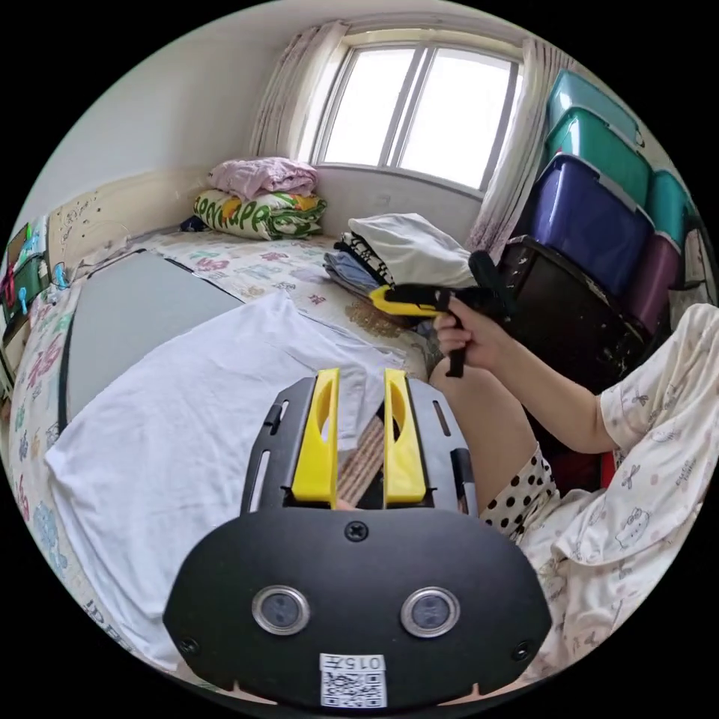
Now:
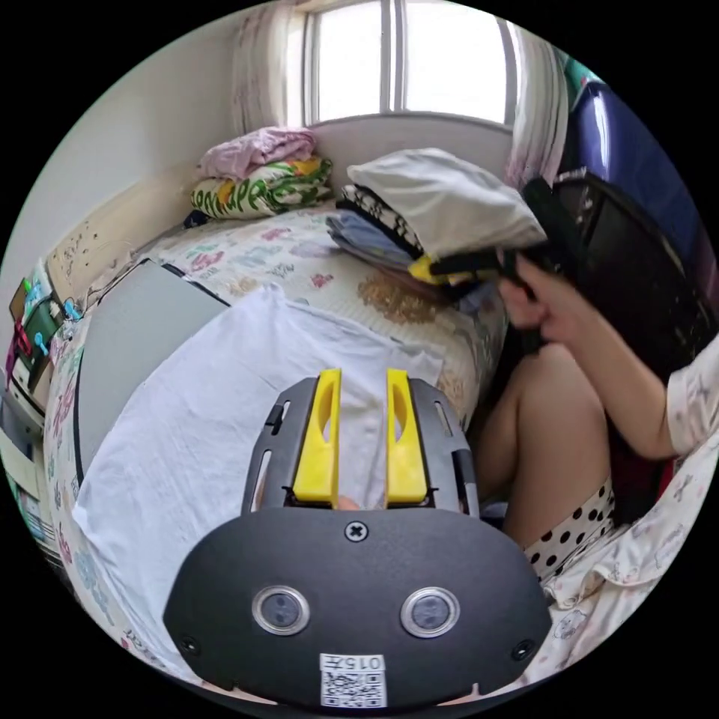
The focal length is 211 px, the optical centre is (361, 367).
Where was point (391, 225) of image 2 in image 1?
[375, 268]
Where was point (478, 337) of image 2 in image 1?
[429, 351]
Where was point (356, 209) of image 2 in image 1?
[350, 251]
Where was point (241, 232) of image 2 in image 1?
[240, 248]
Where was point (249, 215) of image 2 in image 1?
[246, 234]
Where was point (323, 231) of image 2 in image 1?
[316, 263]
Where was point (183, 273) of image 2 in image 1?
[191, 270]
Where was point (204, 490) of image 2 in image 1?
[228, 421]
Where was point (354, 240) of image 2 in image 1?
[344, 274]
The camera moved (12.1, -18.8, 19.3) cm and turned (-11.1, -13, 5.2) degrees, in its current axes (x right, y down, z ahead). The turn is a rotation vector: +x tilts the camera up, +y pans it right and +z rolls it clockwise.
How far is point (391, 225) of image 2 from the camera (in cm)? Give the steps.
Same point in image 1: (375, 268)
Lens distortion: too large to triangulate
Estimated depth ≈ 66.0 cm
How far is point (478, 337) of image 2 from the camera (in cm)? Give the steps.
Same point in image 1: (429, 351)
Lens distortion: too large to triangulate
Estimated depth ≈ 64.7 cm
